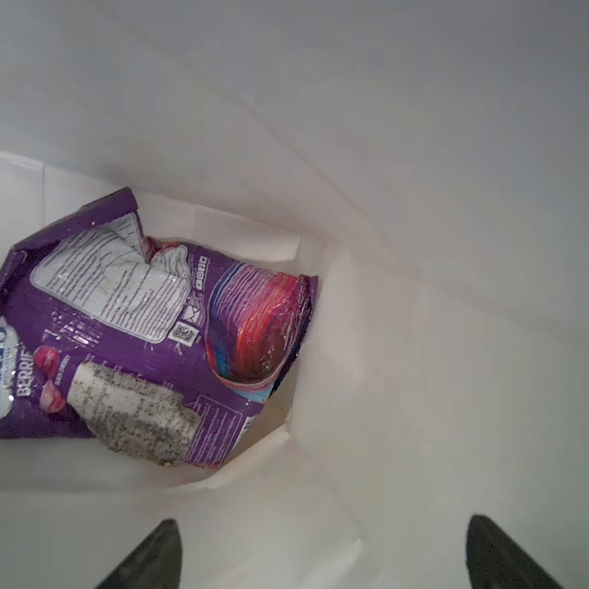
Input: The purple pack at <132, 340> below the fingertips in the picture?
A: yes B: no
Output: B
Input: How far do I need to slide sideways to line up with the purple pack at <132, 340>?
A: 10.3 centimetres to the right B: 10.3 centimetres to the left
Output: B
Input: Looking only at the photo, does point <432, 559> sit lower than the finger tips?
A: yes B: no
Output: A
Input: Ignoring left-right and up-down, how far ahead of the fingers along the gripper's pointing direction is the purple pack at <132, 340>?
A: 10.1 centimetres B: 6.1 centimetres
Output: A
